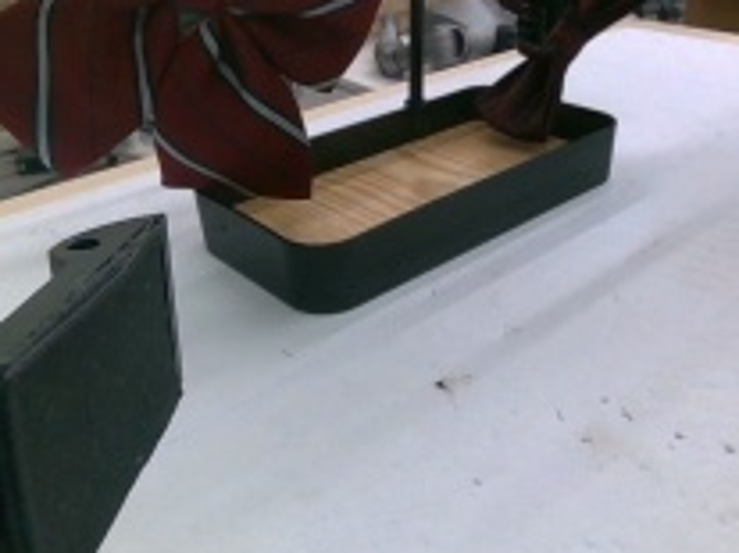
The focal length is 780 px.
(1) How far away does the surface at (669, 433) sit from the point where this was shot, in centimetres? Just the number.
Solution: 23.3
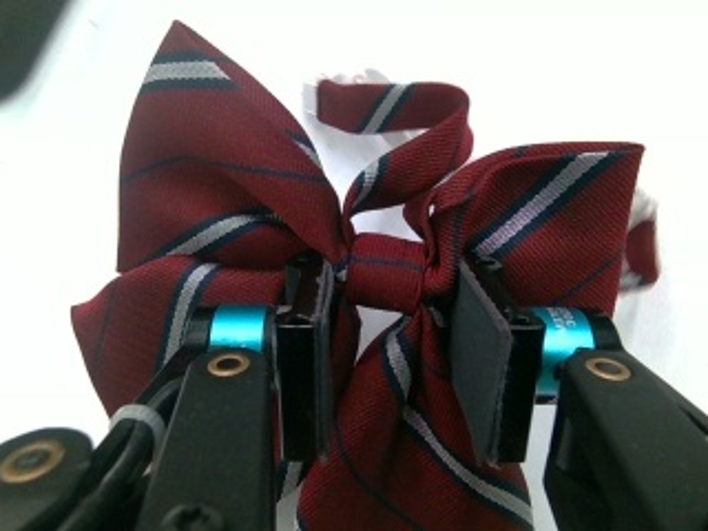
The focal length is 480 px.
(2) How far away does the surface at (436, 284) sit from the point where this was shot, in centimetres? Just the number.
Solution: 8.6
